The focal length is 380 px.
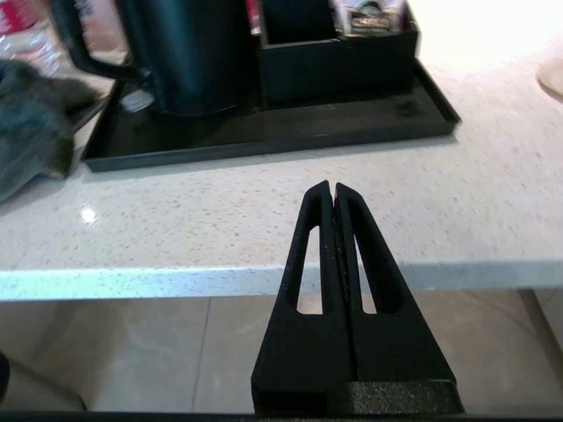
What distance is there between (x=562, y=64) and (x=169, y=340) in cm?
109.1

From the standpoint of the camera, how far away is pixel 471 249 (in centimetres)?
27.5

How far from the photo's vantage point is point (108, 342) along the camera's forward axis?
112.3 cm

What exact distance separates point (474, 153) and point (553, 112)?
0.117m

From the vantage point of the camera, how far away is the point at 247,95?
0.420 metres

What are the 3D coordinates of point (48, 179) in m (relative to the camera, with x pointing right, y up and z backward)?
(-0.219, 0.030, -0.367)

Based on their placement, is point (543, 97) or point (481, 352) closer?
point (543, 97)

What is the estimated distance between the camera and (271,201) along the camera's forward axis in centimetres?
32.6

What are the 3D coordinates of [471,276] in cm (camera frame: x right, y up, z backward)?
(14.2, -4.9, -27.8)

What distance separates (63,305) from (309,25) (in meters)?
1.170

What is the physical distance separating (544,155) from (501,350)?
2.868 feet

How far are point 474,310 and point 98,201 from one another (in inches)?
42.50

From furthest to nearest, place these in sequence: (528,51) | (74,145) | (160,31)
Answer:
(528,51) > (74,145) > (160,31)

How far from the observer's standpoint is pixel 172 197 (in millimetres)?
338

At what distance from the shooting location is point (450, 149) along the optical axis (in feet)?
1.160

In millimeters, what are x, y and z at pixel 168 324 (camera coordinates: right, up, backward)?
(-338, -338, -1141)

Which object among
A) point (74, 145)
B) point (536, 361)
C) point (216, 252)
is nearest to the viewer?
point (216, 252)

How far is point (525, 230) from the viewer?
283 millimetres

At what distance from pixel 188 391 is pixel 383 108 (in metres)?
0.927

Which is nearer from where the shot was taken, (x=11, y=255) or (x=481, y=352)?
(x=11, y=255)

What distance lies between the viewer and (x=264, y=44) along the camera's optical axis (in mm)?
387

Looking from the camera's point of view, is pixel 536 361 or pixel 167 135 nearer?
pixel 167 135

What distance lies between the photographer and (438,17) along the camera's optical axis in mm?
552
